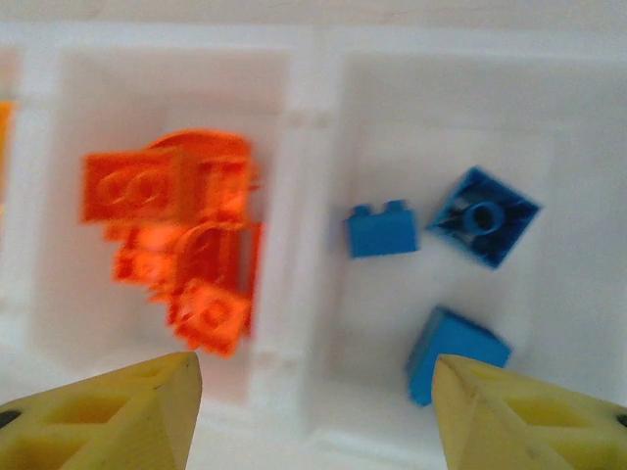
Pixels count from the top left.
range to the blue lego at (484, 217) from gripper tips - 10 centimetres
fingertips → the blue brick at (388, 232) - 10 centimetres
